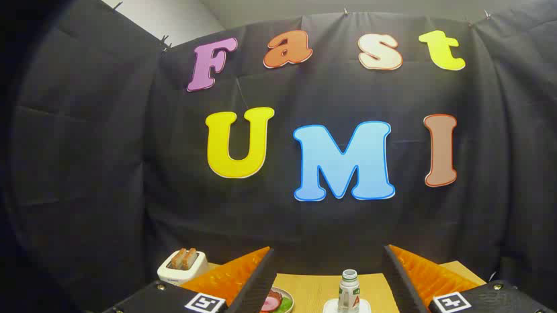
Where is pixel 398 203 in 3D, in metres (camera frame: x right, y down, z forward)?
(0.389, 0.181, 0.630)

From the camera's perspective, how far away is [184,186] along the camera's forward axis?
860 millimetres

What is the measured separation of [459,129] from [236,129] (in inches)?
32.04

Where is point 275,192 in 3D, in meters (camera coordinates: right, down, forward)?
(-0.014, 0.140, 0.749)

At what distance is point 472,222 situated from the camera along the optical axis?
0.53 metres

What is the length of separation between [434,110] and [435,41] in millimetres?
369

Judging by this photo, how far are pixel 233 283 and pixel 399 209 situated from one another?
68.9 centimetres

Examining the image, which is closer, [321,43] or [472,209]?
[472,209]

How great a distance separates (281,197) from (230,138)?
309 mm

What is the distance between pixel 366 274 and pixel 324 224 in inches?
11.16

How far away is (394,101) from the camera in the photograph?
0.65 meters

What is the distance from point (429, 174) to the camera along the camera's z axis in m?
0.60

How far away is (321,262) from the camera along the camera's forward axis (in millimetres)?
696

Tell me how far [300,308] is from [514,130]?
3.452 feet

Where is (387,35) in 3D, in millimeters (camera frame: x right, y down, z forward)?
(384, -552, 660)

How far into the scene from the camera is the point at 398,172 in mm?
636

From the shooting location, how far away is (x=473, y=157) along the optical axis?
21.74 inches

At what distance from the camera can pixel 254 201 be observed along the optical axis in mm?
769

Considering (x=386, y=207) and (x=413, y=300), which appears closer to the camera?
(x=413, y=300)

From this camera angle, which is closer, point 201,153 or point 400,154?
point 400,154

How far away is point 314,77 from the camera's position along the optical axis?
2.401 feet
